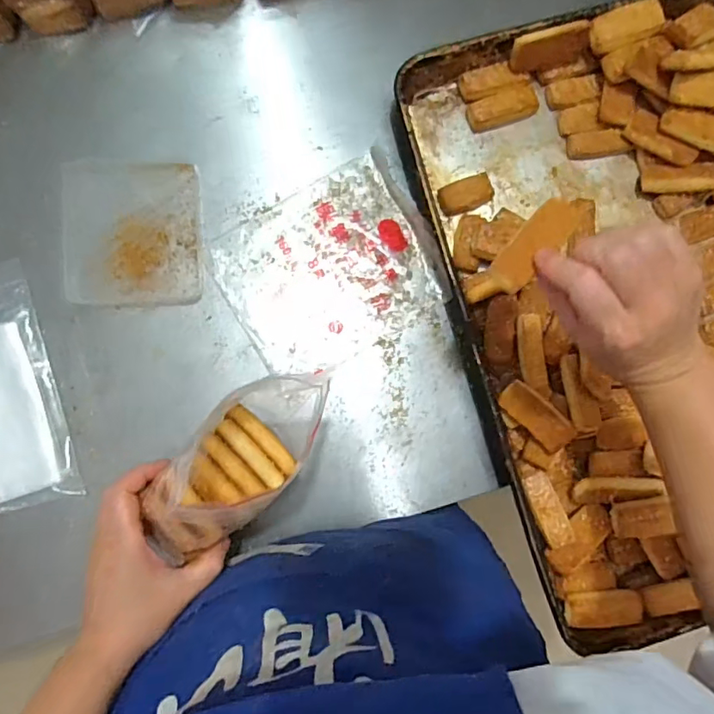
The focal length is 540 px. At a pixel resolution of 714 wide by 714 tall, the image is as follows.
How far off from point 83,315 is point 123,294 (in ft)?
0.145

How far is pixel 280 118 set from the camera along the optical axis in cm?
56.0

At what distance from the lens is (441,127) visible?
57.2cm

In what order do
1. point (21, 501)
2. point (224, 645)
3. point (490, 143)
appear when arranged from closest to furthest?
point (224, 645) < point (21, 501) < point (490, 143)

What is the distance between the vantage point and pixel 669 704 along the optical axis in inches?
7.94

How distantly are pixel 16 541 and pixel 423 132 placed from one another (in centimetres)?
57.4

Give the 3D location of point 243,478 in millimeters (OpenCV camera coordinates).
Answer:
(-87, 92, 412)

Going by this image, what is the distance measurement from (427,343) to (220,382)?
0.213 m

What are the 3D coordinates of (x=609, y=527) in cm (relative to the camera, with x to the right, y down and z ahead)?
(24.1, 16.3, 51.8)

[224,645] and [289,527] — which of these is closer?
[224,645]

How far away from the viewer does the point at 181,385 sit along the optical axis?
1.766ft

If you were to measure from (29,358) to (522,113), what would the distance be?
557 mm

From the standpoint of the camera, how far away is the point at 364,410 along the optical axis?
0.548m

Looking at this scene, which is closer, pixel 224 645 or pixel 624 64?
pixel 224 645

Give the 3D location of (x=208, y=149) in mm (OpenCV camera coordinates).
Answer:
(-151, -211, 551)

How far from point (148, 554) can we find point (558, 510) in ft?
1.193

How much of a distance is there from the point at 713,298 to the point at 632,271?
0.328m

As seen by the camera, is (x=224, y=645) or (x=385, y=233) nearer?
(x=224, y=645)

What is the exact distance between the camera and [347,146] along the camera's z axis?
1.856 feet

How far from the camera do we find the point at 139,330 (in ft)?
1.770

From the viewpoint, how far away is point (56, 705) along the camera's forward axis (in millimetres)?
348

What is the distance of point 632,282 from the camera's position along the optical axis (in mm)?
313

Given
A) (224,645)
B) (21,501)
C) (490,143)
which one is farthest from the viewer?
(490,143)
